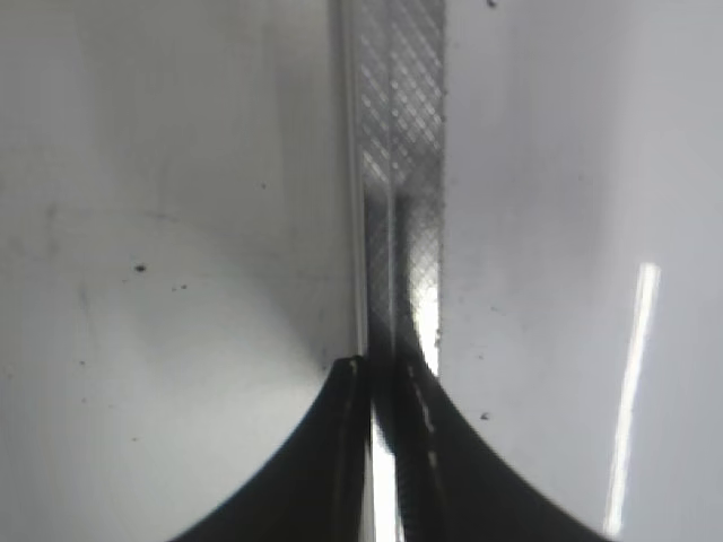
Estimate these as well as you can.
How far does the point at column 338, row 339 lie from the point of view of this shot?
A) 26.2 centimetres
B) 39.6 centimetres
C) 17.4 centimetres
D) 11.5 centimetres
D) 11.5 centimetres

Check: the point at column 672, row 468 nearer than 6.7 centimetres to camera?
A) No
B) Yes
A) No

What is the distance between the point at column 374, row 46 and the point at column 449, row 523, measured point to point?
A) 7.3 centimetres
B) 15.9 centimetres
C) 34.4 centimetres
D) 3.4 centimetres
A) 7.3 centimetres

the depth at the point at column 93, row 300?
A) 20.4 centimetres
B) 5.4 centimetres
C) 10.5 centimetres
C) 10.5 centimetres

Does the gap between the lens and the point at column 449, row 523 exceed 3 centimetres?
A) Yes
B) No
A) Yes

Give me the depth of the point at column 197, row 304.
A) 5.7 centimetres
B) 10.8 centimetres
B) 10.8 centimetres

